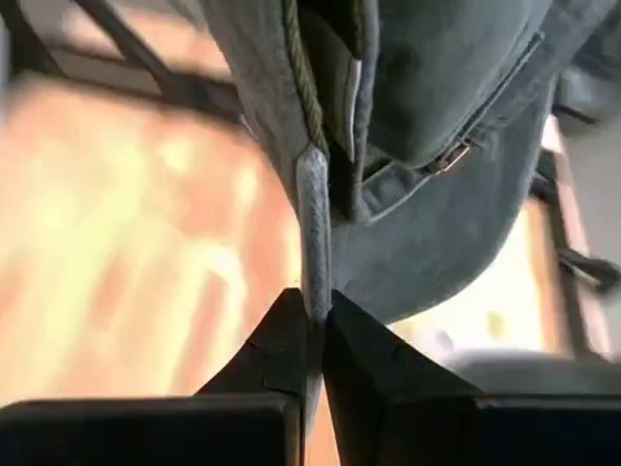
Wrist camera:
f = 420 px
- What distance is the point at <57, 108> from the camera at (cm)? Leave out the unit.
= 54.5
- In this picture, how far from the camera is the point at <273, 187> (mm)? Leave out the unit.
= 540
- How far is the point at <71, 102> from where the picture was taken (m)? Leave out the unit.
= 0.555
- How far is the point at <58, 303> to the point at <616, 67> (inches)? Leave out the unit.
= 87.9
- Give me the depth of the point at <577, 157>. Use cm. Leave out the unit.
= 198.4
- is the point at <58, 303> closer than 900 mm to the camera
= Yep.
